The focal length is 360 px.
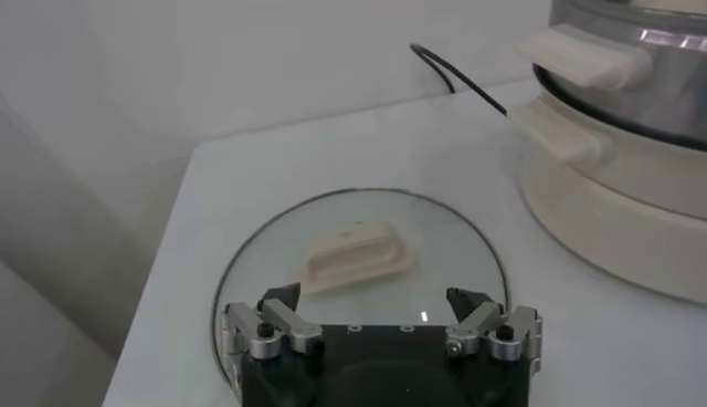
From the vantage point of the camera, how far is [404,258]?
13.00 inches

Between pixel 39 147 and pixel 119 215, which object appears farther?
pixel 119 215

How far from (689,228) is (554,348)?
0.130 meters

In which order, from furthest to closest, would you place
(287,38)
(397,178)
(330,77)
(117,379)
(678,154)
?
(330,77) → (287,38) → (397,178) → (117,379) → (678,154)

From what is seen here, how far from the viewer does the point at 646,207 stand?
0.272m

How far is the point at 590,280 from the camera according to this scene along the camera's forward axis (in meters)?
0.325

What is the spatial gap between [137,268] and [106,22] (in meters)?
0.472

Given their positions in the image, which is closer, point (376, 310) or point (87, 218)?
point (376, 310)

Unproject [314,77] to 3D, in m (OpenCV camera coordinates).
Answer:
(-0.065, -0.201, 0.575)

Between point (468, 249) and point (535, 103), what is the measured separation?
5.84 inches

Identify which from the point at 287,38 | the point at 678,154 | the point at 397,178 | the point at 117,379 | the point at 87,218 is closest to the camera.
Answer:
the point at 678,154

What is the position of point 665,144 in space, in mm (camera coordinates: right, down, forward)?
(204, -40, 236)

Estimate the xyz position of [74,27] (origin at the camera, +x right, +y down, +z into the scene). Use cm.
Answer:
(-37.2, -23.5, 47.6)

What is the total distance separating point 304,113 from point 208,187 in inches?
8.05

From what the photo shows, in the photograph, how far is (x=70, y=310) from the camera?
783 mm

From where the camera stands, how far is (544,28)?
59.5 cm

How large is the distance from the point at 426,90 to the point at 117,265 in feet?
2.272

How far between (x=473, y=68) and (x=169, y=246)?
540 millimetres

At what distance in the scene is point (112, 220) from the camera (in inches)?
26.08

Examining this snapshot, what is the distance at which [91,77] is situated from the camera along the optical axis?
515mm

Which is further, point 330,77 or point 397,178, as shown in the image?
point 330,77

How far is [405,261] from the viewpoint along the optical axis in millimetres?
329

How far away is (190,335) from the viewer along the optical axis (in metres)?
0.335
